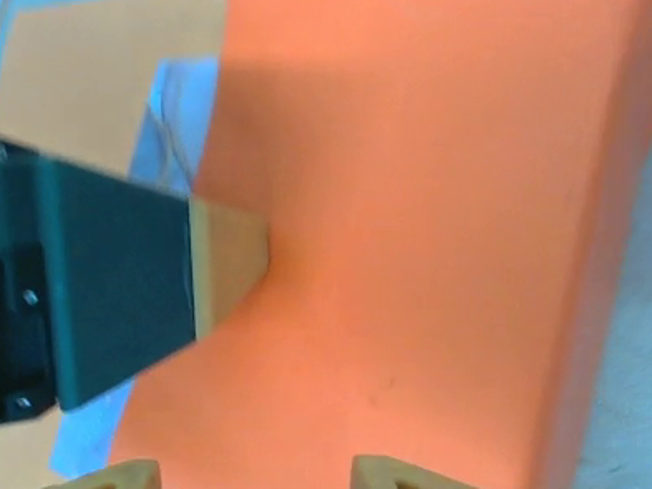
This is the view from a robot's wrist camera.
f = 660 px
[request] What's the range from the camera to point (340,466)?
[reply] From the viewpoint of this photo, point (340,466) is 17.4cm away.
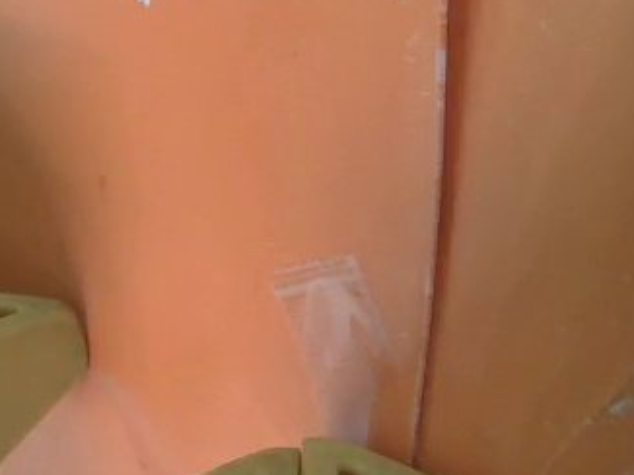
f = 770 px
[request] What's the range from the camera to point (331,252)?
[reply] From the viewpoint of this photo, point (331,252) is 9.7cm away.
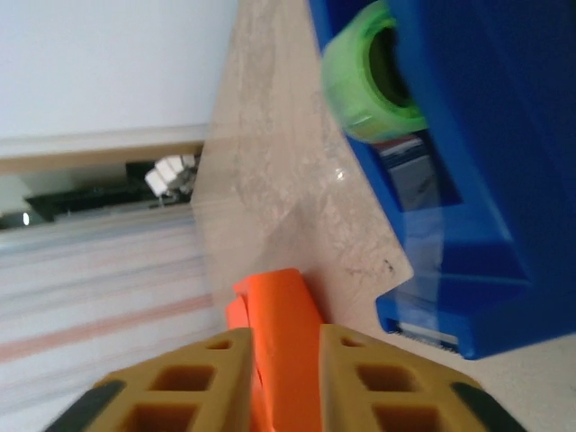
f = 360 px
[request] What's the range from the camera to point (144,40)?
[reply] From the viewpoint of this photo, point (144,40) is 46.8cm away.
